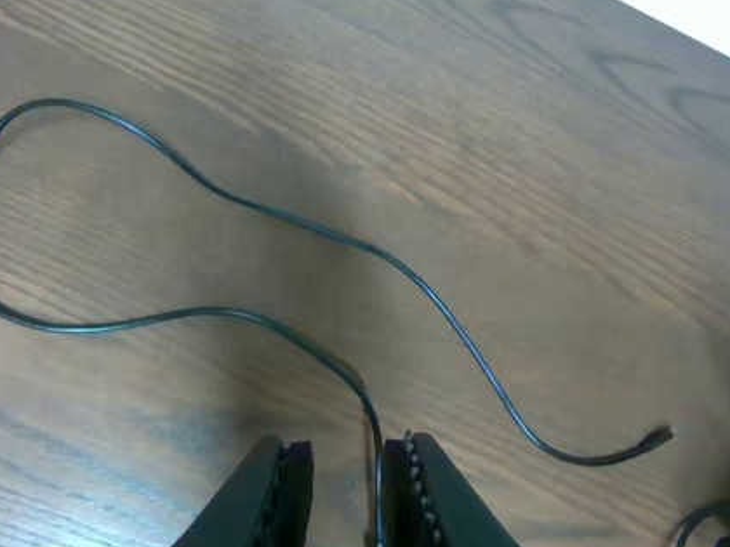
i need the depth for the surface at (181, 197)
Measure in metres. 0.387 m.
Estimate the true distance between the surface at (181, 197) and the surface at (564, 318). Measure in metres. 0.302 m.
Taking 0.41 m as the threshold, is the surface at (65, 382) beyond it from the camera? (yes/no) No.
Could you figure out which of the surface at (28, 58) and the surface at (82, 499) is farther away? The surface at (28, 58).
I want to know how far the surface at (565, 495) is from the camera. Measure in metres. 0.397 m.
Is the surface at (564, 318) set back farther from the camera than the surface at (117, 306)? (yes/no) Yes.
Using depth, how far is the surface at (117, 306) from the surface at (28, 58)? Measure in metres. 0.196 m.
